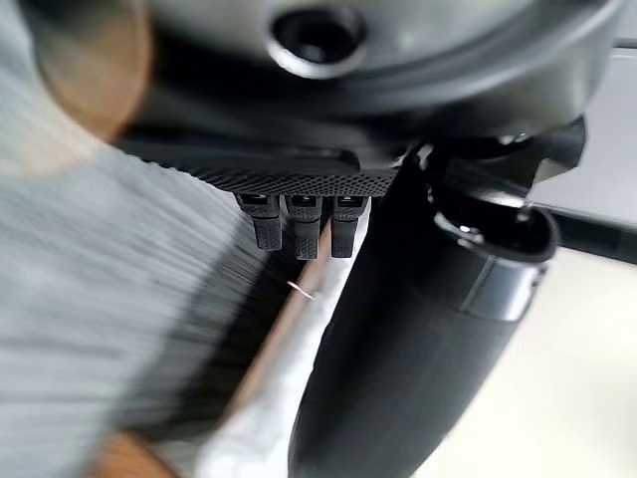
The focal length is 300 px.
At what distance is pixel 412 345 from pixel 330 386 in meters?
0.024

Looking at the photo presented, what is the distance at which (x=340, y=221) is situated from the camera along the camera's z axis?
0.536 feet

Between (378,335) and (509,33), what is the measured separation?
56mm

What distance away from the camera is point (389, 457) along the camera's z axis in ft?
0.246

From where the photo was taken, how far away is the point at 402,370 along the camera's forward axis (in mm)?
65

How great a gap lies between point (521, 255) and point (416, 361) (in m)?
0.029

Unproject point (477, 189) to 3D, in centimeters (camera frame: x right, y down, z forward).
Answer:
(2.9, -1.2, 6.1)

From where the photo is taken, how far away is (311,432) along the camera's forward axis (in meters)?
0.078

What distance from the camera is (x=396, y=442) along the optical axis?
0.073 meters

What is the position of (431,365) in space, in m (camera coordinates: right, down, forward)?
(0.020, 0.024, 0.063)

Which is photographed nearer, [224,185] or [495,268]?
[495,268]

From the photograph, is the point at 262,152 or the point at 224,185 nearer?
the point at 262,152

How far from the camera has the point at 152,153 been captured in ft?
0.219

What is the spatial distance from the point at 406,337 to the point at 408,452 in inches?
1.36

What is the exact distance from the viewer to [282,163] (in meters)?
0.068

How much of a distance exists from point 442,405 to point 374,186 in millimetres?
58

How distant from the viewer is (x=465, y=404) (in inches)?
2.75

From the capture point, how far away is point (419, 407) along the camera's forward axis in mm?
68

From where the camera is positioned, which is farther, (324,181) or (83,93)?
(324,181)

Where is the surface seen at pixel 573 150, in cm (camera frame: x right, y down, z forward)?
(5.2, -2.2, 6.5)

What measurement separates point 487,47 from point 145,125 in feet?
0.193
